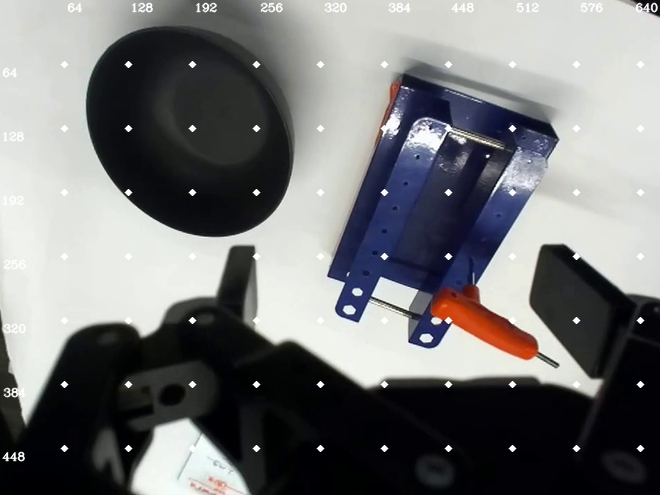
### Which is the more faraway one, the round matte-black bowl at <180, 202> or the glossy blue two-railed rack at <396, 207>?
The round matte-black bowl

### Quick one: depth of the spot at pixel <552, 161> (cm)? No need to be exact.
About 42 cm

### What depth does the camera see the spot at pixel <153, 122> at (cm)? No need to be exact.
About 45 cm

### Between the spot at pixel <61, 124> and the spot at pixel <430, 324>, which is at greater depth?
The spot at pixel <61, 124>

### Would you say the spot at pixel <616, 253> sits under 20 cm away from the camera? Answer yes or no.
No

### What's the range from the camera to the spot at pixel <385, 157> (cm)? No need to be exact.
About 40 cm

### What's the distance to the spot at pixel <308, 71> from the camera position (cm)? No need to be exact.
About 43 cm

